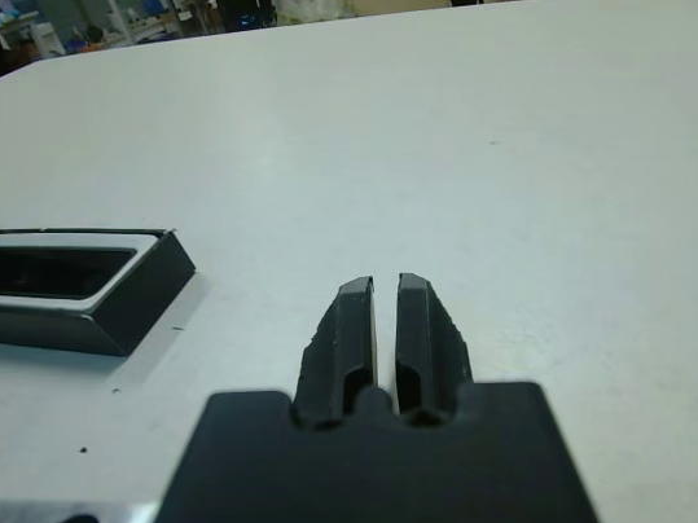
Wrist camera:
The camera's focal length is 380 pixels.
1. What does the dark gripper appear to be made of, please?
It seems to be plastic.
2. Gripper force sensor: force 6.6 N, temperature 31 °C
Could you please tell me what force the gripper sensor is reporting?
The gripper sensor is reporting a force of 6.6 N.
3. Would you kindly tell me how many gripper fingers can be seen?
There are two gripper fingers visible.
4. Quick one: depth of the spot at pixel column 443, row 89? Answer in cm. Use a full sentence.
The camera's distance to the spot at pixel column 443, row 89 comes out to 30.1 centimetres.
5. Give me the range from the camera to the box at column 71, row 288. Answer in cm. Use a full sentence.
Relative to the camera, the box at column 71, row 288 sits at a depth of 15.1 centimetres.
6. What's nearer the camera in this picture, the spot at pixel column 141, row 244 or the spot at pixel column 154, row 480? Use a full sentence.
Checking the spot at pixel column 141, row 244 against the spot at pixel column 154, row 480, the one with less depth is the spot at pixel column 154, row 480.
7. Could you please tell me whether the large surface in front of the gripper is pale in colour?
Yes, it is.
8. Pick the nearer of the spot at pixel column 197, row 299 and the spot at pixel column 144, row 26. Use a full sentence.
In this photo, of the spot at pixel column 197, row 299 and the spot at pixel column 144, row 26, the one closer to the camera is the spot at pixel column 197, row 299.
